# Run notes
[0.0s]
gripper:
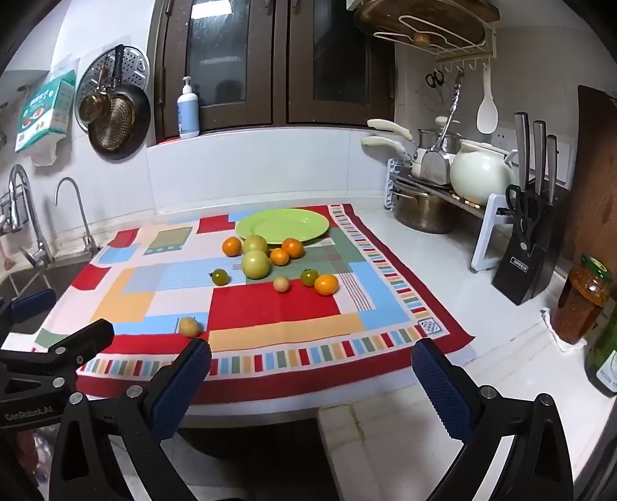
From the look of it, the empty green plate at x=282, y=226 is 605mm from the camera.
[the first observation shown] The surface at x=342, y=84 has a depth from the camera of 637mm.
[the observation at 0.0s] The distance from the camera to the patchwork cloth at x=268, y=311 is 337mm.
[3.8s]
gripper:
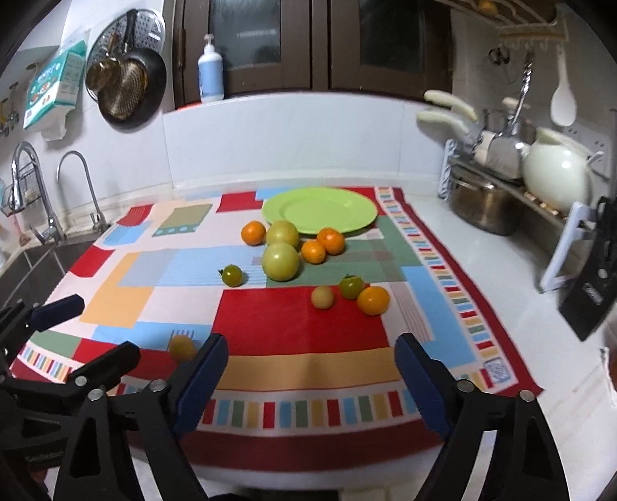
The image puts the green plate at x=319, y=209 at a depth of 491mm.
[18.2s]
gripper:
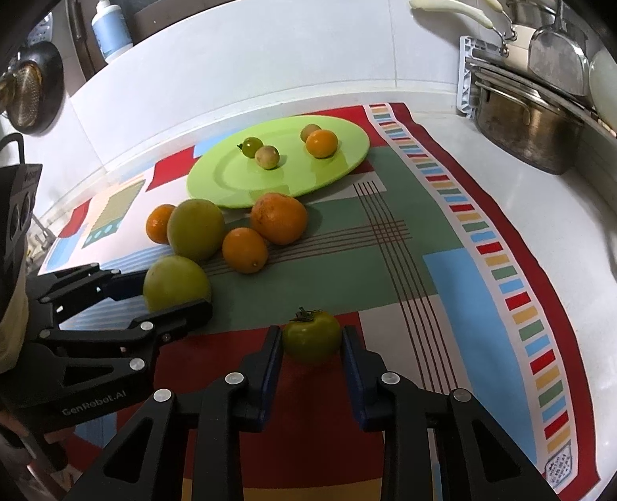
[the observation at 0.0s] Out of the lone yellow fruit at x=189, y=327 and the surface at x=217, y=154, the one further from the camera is the surface at x=217, y=154.
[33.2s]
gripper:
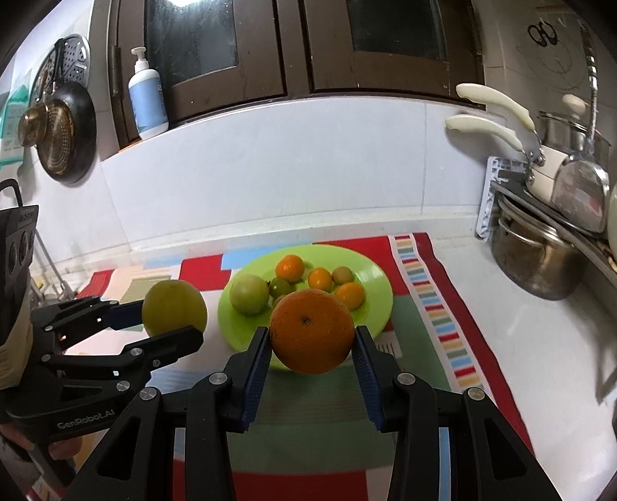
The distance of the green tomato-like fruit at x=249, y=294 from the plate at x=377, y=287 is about 158mm.
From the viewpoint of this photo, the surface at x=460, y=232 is 405mm away.
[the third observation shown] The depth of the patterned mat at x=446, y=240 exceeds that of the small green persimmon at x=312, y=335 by 65mm.
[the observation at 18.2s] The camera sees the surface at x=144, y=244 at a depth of 230mm.
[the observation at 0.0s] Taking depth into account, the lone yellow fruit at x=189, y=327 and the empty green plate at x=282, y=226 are 375mm apart.
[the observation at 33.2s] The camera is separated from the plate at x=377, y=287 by 296mm.
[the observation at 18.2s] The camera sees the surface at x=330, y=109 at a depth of 347mm.
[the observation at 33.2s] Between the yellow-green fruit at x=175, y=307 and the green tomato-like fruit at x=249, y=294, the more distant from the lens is the green tomato-like fruit.
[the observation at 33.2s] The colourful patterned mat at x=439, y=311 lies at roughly 268mm from the camera.
